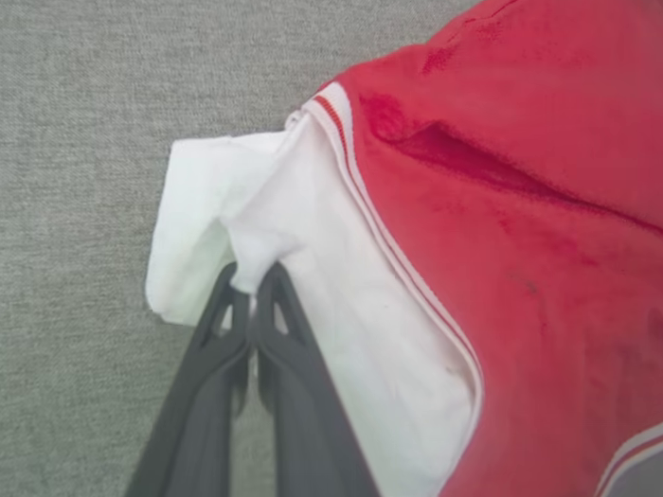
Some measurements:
<question>Estimate depth: the spot at <570, 431>. In inches, please. Roughly is fine. Just the number.</question>
<answer>8</answer>
<question>Estimate depth: the spot at <149, 270>. In inches, please. Roughly is fine. Just the number.</question>
<answer>5</answer>
<question>distance camera the spot at <137, 253>
In inches, please. Roughly is fine. Just the number.</question>
<answer>6</answer>
<question>Estimate the camera's range to the spot at <473, 27>. In inches, please. Roughly is fine. Just the number.</question>
<answer>8</answer>
<question>Estimate how far from the lens the garment near <567, 227> is. In inches, please. Roughly is fine. Just the number.</question>
<answer>9</answer>
